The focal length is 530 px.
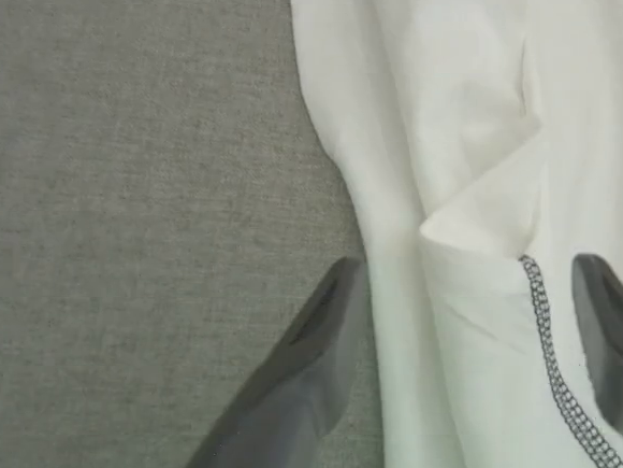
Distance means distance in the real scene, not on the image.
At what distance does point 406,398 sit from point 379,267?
0.038m

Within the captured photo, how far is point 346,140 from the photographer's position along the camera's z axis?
175 mm

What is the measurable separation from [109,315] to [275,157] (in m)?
0.064

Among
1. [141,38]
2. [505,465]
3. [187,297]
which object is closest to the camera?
[505,465]

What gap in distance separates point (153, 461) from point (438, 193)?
0.104 meters

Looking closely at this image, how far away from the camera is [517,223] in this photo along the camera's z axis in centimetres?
15.1

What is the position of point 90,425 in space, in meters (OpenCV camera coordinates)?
(-0.051, 0.046, 0.141)

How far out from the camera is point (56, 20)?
0.187 metres

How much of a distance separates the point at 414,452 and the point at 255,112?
0.375ft

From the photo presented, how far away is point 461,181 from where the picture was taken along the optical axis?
0.535ft

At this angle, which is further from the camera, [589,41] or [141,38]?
[589,41]

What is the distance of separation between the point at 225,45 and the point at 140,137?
1.72 inches

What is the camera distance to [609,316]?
0.272ft

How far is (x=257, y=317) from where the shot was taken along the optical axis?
0.500ft

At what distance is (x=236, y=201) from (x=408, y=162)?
5.5cm

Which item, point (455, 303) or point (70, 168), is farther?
point (70, 168)

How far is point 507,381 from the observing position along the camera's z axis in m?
0.140

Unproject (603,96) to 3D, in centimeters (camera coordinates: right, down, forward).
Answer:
(11.8, -5.8, 19.6)

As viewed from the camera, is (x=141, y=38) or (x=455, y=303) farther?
(x=141, y=38)

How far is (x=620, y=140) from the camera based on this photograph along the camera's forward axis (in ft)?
0.615

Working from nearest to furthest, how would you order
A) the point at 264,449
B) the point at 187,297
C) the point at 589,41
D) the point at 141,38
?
1. the point at 264,449
2. the point at 187,297
3. the point at 141,38
4. the point at 589,41

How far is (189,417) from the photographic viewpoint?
14.2 cm

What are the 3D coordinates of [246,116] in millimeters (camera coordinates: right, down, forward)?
(-20, -37, 178)
